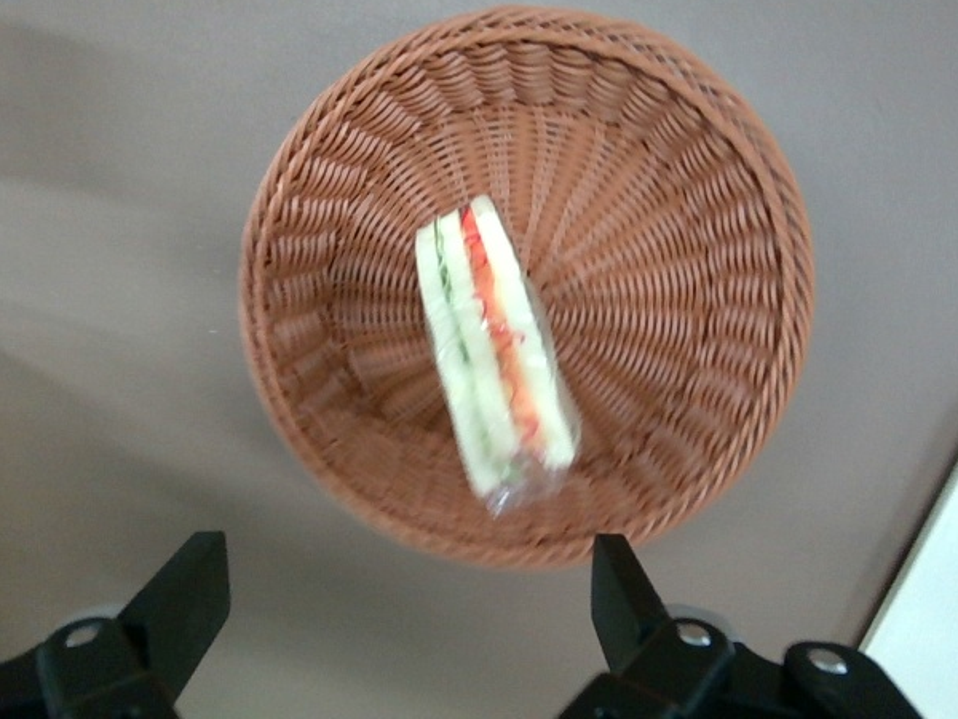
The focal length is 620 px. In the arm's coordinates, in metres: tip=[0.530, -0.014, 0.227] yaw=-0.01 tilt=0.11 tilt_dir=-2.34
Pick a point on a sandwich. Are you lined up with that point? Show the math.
Sandwich: pixel (497, 360)
Spot straight below the gripper: (452, 394)
Error right in the picture ~ 0.020 m
Error up in the picture ~ 0.015 m
Picture right, in the arm's axes = (cos(yaw), sin(yaw)) = (cos(-0.01), sin(-0.01)) = (1.000, -0.010)
Picture up, in the arm's axes = (-sin(yaw), cos(yaw)) = (0.010, 1.000)
Move = error right * picture right + error up * picture up = 0.020 * (1.000, -0.010) + 0.015 * (0.010, 1.000) = (0.020, 0.015) m
Goal = tip + move = (0.530, -0.014) + (0.020, 0.015) = (0.550, 0.001) m
Length of the move = sqrt(0.020**2 + 0.015**2) = 0.025 m
Lined up (within 0.02 m)? 0.025 >= 0.02, so no
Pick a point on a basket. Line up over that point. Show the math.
Basket: pixel (696, 210)
Spot straight below the gripper: (452, 394)
Error right in the picture ~ 0.127 m
Error up in the picture ~ 0.078 m
Picture right, in the arm's axes = (cos(yaw), sin(yaw)) = (cos(-0.01), sin(-0.01)) = (1.000, -0.010)
Picture up, in the arm's axes = (-sin(yaw), cos(yaw)) = (0.010, 1.000)
Move = error right * picture right + error up * picture up = 0.127 * (1.000, -0.010) + 0.078 * (0.010, 1.000) = (0.128, 0.077) m
Goal = tip + move = (0.530, -0.014) + (0.128, 0.077) = (0.658, 0.063) m
Length of the move = sqrt(0.128**2 + 0.077**2) = 0.149 m
Lined up before moving (within 0.02 m)? 0.149 >= 0.02, so no
